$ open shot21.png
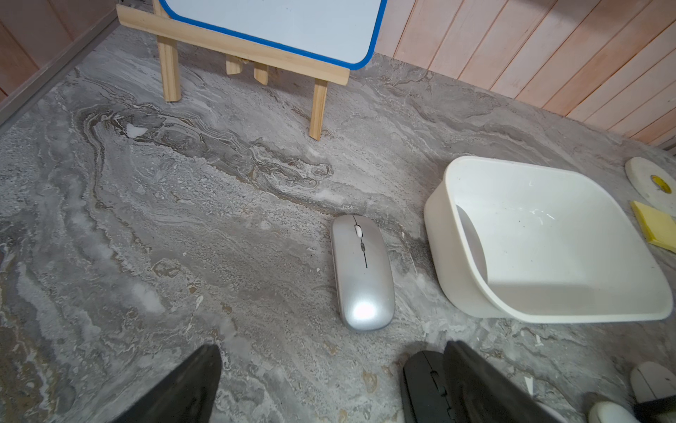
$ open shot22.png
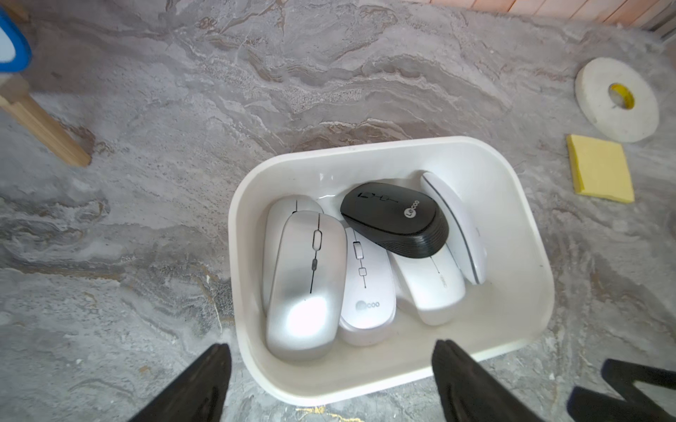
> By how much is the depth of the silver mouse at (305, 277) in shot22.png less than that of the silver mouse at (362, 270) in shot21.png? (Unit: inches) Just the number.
1.2
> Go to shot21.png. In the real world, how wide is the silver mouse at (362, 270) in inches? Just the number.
2.2
